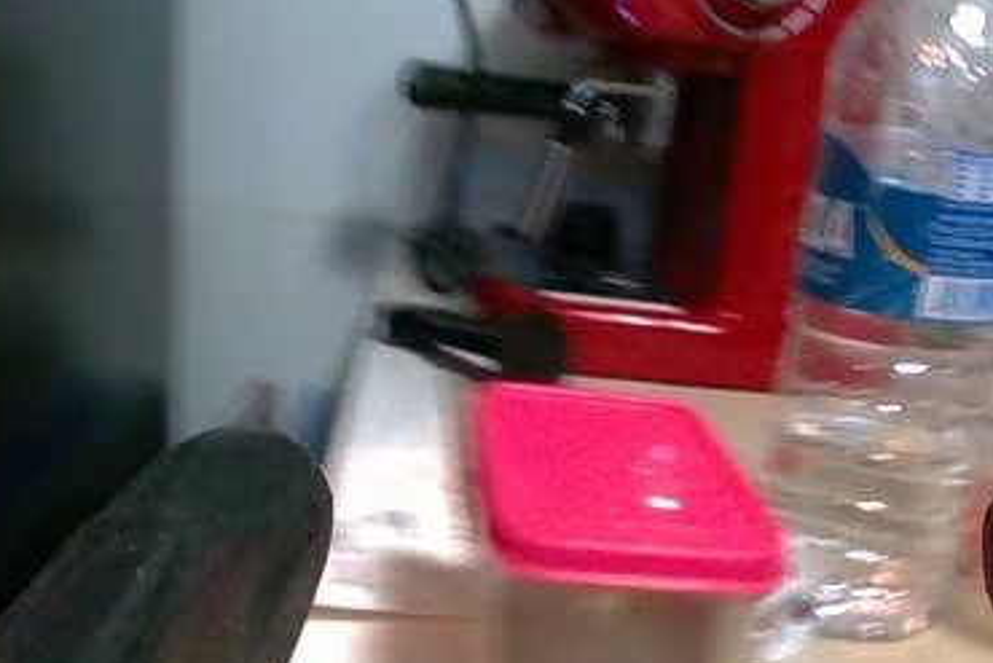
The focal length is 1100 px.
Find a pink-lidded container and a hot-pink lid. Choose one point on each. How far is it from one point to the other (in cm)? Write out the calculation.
Pink-lidded container: at (634, 540), depth ~ 20.9 cm
Hot-pink lid: at (605, 487), depth ~ 22.9 cm
Gap in the image plane ~ 1.0 cm
Depth gap = 22.9 - 20.9 = 2.0 cm
Straight-line distance = sqrt(gap in the image plane**2 + depth gap**2) = sqrt(1.0**2 + 2.0**2) = 2.2 cm
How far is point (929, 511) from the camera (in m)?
0.322
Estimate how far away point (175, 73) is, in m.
0.702
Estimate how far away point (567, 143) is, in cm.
58.8
